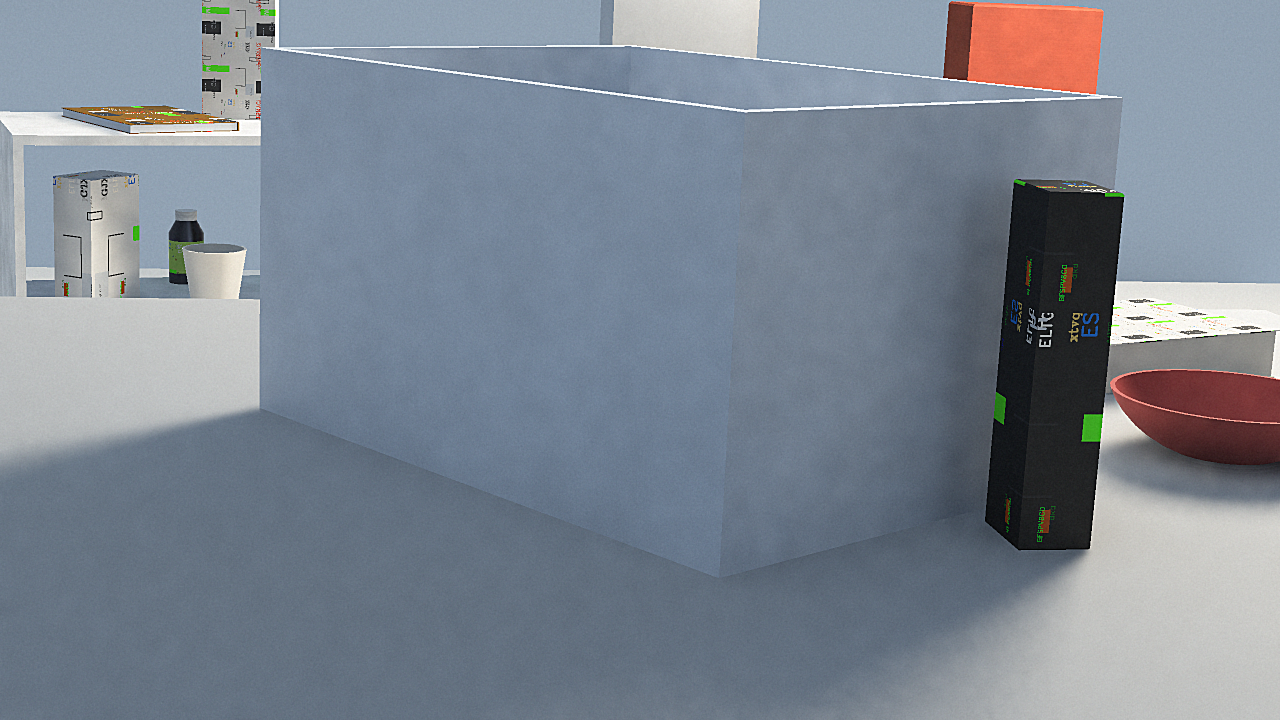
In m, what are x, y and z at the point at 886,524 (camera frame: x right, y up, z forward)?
(0.127, -0.085, 1.017)

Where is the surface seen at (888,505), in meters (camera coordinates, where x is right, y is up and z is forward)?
(0.128, -0.075, 1.016)

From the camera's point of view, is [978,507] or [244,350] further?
[244,350]

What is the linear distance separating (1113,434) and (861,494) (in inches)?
12.45

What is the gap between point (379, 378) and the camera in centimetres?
112.2

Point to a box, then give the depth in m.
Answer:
[1053,362], 0.982 m

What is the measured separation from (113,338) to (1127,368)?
0.71 m

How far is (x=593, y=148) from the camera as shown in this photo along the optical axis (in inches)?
38.10

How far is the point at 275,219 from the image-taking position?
118.3cm

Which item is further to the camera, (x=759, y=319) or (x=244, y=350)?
(x=244, y=350)

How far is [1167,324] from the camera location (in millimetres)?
1438

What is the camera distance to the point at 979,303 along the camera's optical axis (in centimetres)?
103.7

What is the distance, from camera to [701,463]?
0.94 metres

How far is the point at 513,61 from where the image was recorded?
1295 millimetres

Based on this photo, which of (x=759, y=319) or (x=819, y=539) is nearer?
(x=759, y=319)

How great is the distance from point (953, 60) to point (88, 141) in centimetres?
185.1

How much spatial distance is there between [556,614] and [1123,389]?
1.685 feet

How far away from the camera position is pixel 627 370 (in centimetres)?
96.8
